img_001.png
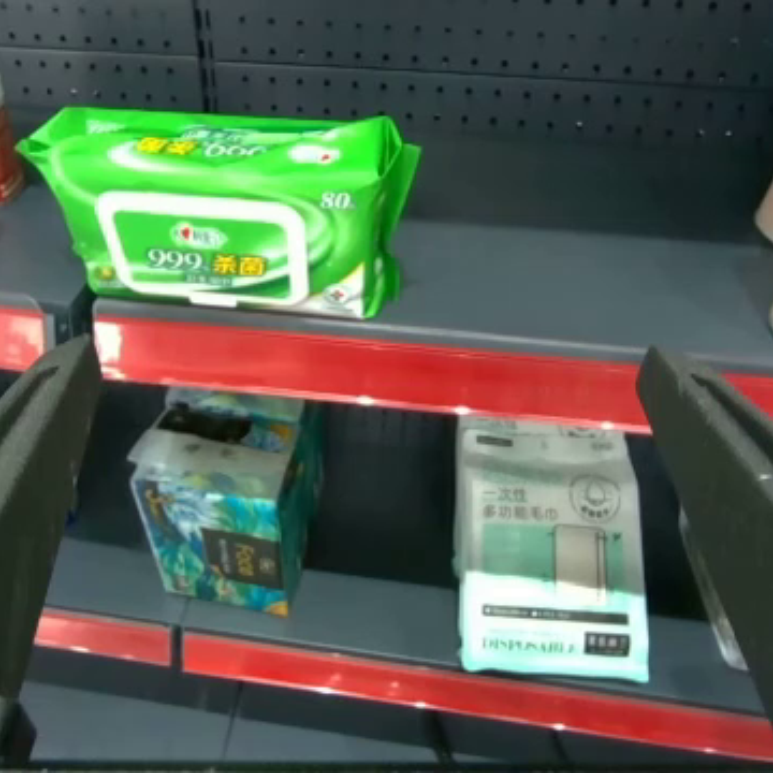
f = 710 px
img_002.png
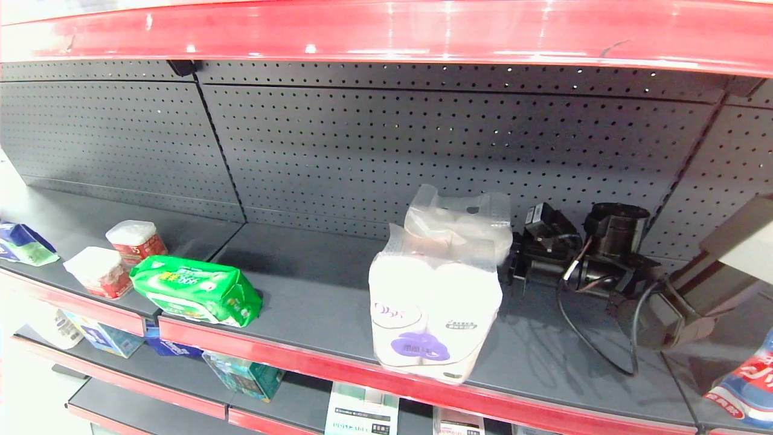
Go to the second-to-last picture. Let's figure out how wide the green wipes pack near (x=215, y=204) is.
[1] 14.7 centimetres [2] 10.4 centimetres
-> 2
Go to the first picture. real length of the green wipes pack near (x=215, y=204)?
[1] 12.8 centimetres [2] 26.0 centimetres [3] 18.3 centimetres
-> 3
